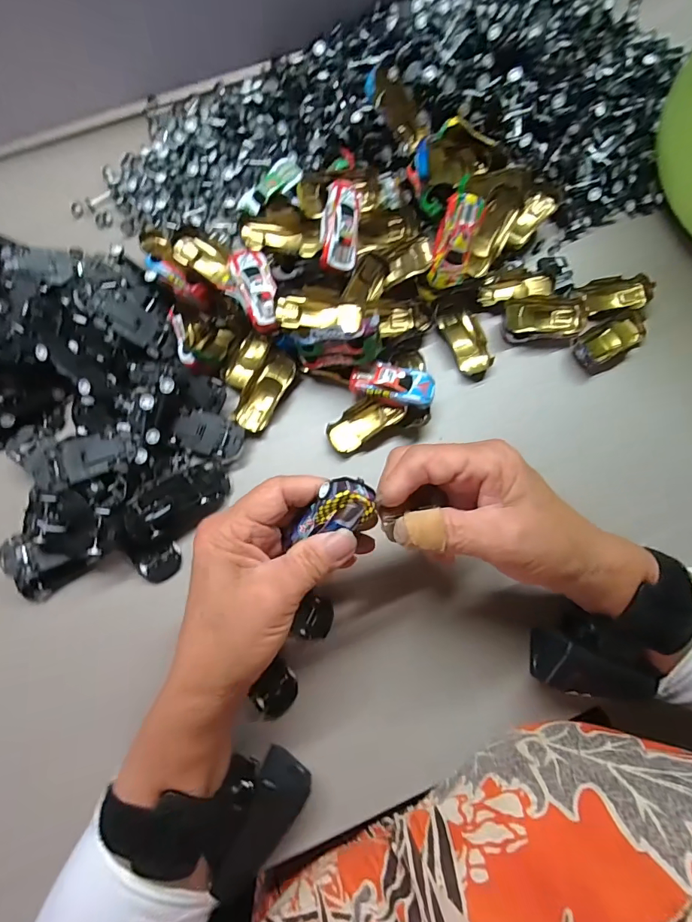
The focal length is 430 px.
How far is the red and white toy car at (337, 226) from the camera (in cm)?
32.6
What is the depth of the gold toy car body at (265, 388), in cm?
34.0
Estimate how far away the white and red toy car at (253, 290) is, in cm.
31.5
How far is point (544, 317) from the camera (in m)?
0.341
